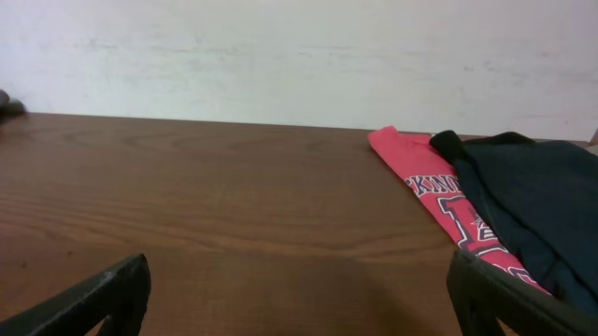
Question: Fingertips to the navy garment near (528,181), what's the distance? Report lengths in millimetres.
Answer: approx 417 millimetres

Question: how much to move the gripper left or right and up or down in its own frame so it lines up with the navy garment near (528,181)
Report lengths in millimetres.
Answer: right by 296 millimetres, down by 106 millimetres

